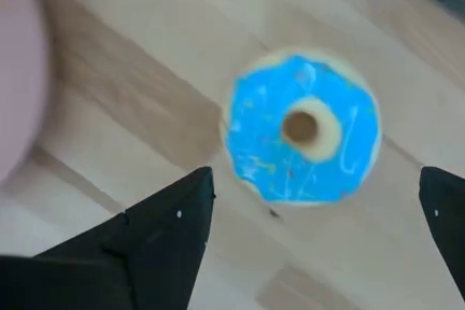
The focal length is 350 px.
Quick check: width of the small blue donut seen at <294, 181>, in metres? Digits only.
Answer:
0.073
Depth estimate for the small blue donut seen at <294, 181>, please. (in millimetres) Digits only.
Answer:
175
